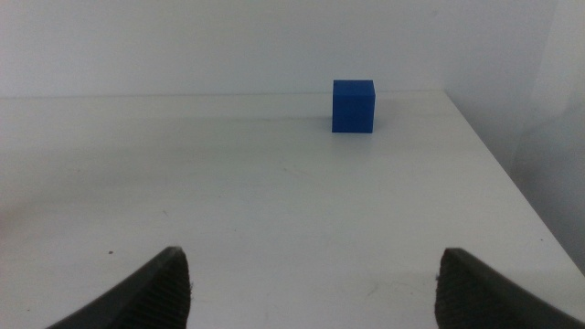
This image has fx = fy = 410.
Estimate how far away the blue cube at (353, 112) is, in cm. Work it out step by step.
Actual size: about 6.9 cm
Endpoints: (353, 79), (353, 132)
Size in the image = 132 - 79 = 53 px
Distance = focal length * actual size / size in the image = 410 * 6.9 / 53 = 53.4 cm
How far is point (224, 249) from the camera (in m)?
0.342
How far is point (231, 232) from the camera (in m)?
0.359
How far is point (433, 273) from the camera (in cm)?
31.0
